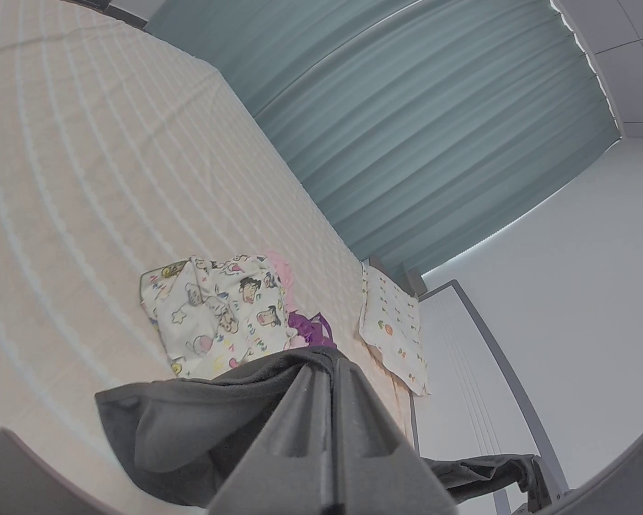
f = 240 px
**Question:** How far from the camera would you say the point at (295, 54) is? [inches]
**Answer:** 51.2in.

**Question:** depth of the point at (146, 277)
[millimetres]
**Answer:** 309mm.

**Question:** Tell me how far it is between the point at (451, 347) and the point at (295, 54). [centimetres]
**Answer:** 202.1cm.

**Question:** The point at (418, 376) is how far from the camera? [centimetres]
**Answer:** 90.9cm.

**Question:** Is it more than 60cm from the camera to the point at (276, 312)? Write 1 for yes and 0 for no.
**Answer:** 0

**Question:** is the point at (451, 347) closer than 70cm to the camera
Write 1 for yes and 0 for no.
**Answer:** 0

